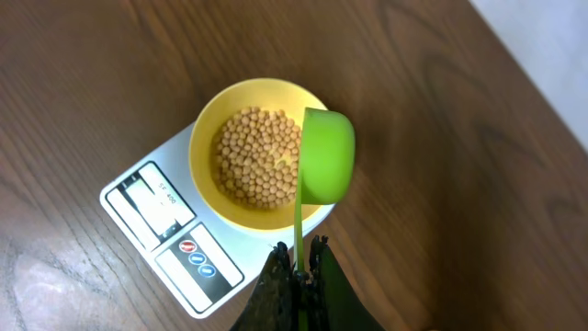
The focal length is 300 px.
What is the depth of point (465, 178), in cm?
35.6
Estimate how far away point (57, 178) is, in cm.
27.8
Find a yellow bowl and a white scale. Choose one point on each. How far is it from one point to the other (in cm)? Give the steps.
Yellow bowl: at (274, 95), depth ≈ 25.5 cm
White scale: at (205, 256), depth ≈ 27.7 cm
Difference across the image ≈ 15.9 cm
Depth difference = 27.7 - 25.5 = 2.2 cm
Total distance = √(difference across the image² + depth difference²) = √(15.9² + 2.2²) = 16.1 cm
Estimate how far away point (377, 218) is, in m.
0.332
